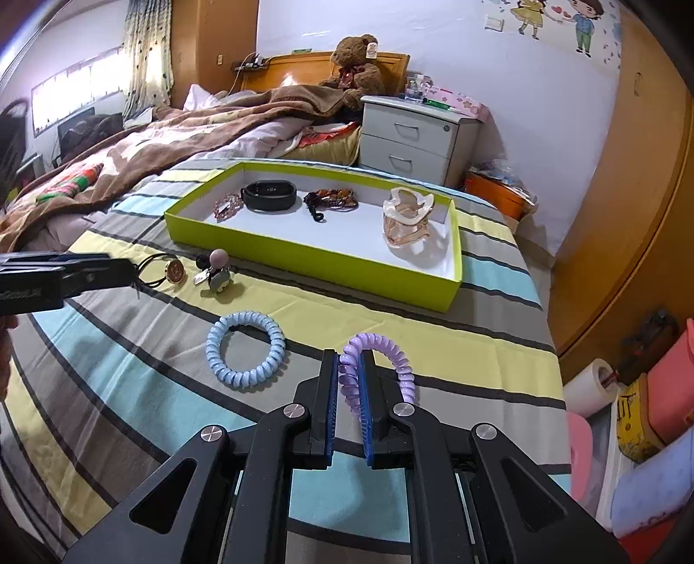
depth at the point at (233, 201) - 0.275 m
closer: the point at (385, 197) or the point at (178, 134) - The point at (385, 197)
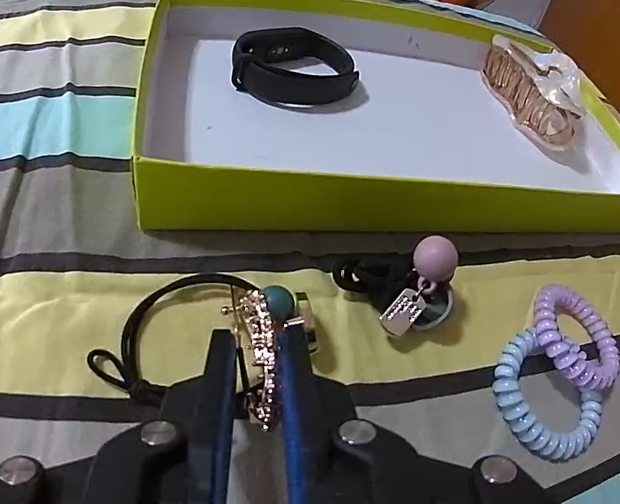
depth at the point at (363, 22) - 0.256 m
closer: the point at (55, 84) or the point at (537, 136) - The point at (55, 84)
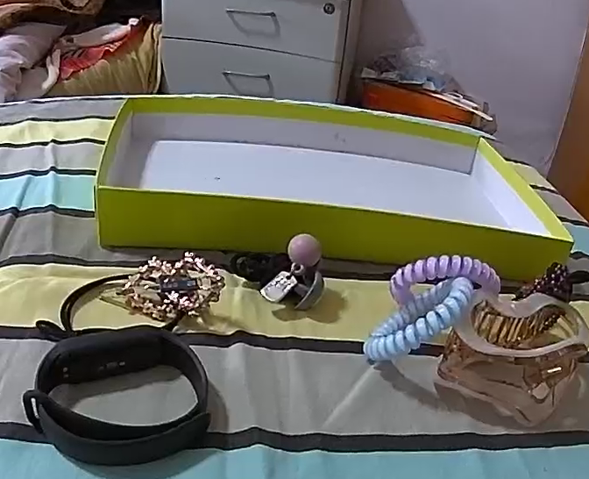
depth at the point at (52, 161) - 0.337 m
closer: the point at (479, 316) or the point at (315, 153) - The point at (479, 316)
